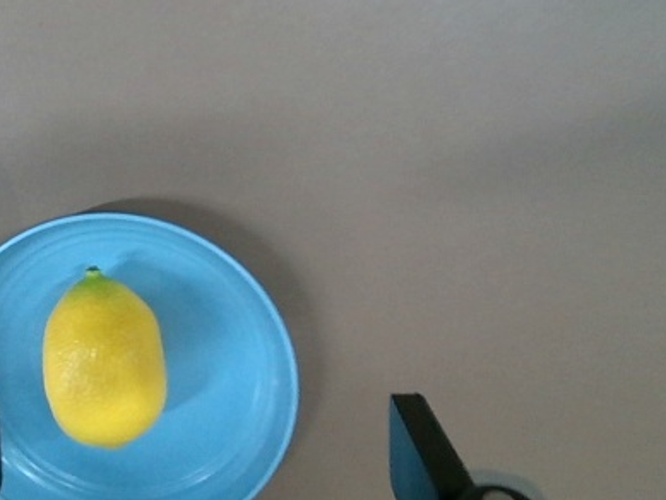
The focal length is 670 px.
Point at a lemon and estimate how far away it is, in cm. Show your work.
Position in the image: (105, 379)
Edge pixels: (104, 274), (104, 446)
Size in pixels = 446 - 274 = 172 px
True size ~ 8.2 cm
Distance from the camera = focal length * true size / size in pixels = 670 * 8.2 / 172 = 31.9 cm
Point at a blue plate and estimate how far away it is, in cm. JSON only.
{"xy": [158, 490], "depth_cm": 37.3}
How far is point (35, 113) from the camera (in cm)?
35.4
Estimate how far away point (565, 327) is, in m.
0.364
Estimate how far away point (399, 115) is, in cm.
34.8
